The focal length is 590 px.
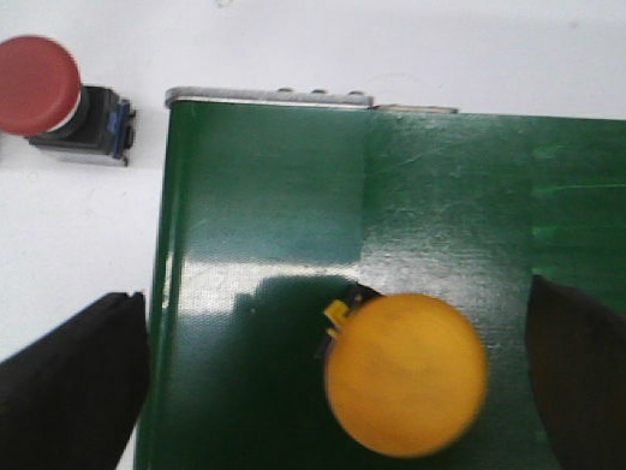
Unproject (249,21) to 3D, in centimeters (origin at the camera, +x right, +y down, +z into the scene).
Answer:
(-3.3, -11.0, 29.8)

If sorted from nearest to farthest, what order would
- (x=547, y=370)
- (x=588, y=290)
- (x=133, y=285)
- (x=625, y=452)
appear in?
1. (x=625, y=452)
2. (x=547, y=370)
3. (x=588, y=290)
4. (x=133, y=285)

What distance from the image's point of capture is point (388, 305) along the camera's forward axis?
0.16m

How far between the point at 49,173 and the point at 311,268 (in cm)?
15.3

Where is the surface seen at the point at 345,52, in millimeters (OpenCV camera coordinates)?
(17, -94, 296)

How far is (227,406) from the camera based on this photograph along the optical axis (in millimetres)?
215

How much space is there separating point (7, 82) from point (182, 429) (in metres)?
0.14

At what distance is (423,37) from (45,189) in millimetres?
203

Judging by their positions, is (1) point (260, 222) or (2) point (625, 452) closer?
(2) point (625, 452)

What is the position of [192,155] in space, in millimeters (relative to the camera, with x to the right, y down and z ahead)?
(-45, -30, 223)

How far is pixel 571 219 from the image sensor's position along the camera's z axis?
0.22m

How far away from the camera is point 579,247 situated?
0.713 ft

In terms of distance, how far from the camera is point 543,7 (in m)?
0.30

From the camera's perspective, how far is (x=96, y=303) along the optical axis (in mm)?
104

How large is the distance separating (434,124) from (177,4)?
160mm

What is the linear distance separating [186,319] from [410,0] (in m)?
0.20

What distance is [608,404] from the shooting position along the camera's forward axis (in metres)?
0.09

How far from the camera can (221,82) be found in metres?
0.30

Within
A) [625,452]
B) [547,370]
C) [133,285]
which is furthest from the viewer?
[133,285]

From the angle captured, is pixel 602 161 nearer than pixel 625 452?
No

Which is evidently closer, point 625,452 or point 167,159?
point 625,452

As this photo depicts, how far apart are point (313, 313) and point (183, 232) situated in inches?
2.23

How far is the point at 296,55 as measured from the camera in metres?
0.30
